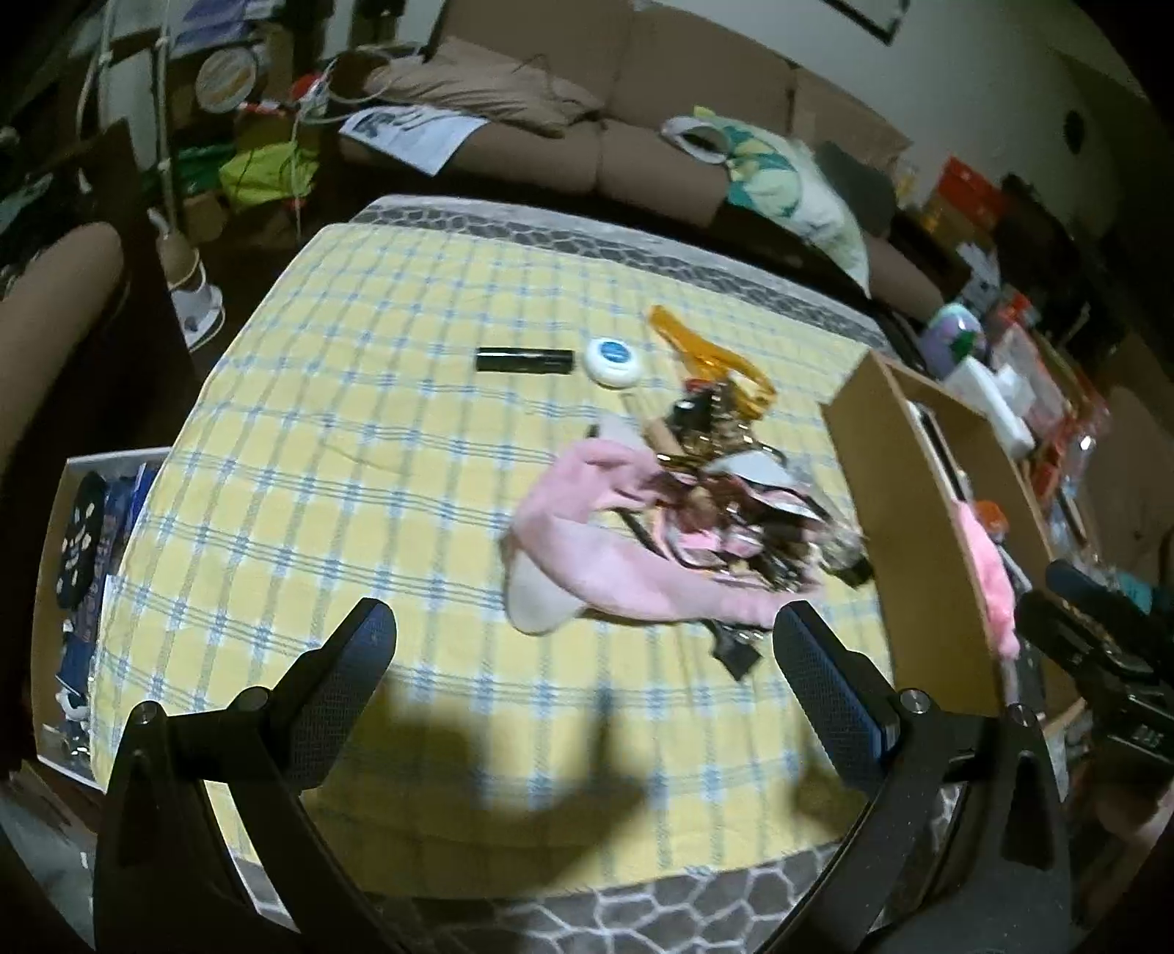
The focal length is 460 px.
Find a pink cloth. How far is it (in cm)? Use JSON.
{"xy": [587, 543], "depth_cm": 21.2}
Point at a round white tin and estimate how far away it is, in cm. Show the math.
Pixel: (613, 358)
Edge pixels: (583, 361), (642, 367)
Apparent size = √((642 − 583)² + (367 − 361)²) = 59 px
Actual size ≈ 4.6 cm
Distance = focal length × actual size ÷ apparent size = 460 × 4.6 ÷ 59 = 35.9 cm
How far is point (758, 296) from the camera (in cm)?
52.9
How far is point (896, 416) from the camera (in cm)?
30.3
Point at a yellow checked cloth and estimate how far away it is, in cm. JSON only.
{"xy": [352, 470], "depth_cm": 24.1}
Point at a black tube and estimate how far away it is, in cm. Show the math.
Pixel: (525, 360)
Edge pixels: (474, 358), (575, 362)
Apparent size = √((575 − 474)² + (362 − 358)²) = 101 px
Actual size ≈ 7.4 cm
Distance = focal length × actual size ÷ apparent size = 460 × 7.4 ÷ 101 = 33.7 cm
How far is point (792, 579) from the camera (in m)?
0.262
